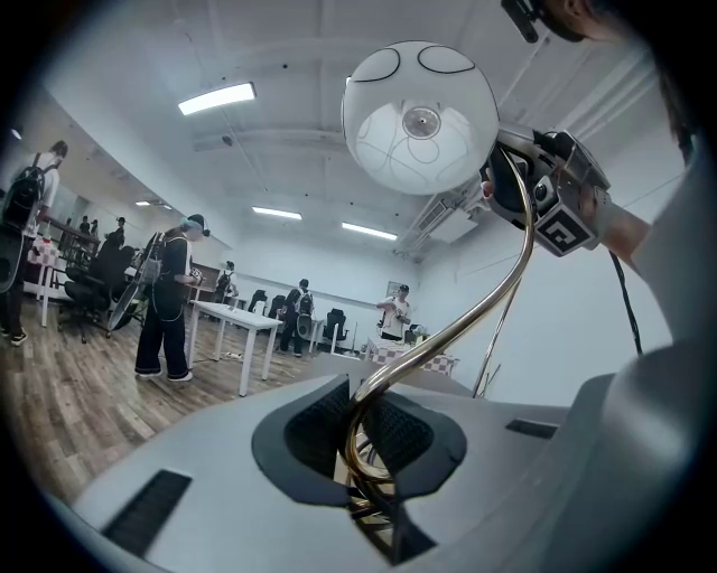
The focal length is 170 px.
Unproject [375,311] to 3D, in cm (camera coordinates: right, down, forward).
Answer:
(54.0, 69.7, 464.2)

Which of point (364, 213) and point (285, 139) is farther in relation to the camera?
point (364, 213)

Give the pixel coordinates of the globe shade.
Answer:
[420, 118]

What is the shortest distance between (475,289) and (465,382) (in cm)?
150.0

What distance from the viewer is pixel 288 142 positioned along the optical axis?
6.901ft

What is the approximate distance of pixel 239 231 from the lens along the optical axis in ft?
14.32

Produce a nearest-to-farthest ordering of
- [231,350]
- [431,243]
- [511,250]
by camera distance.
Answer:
1. [511,250]
2. [231,350]
3. [431,243]

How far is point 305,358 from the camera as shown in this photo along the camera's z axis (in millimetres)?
3047

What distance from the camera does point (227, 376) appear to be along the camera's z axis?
4.956ft

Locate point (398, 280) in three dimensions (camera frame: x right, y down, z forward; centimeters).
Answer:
(121.1, -18.4, 480.4)

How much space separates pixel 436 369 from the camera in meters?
1.67

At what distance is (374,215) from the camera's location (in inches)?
146.53

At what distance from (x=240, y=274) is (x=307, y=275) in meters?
2.07

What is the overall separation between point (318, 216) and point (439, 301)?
361.3cm

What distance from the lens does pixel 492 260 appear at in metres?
2.19

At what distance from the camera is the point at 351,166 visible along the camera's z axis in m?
2.56

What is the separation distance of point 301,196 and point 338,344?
3.84 metres

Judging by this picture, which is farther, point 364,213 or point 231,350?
point 364,213
